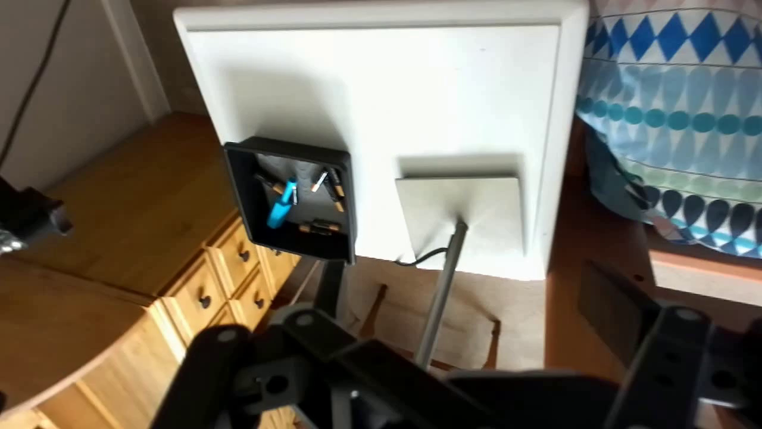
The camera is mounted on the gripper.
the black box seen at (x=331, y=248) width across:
17.1 centimetres
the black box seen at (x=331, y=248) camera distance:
66.2 centimetres
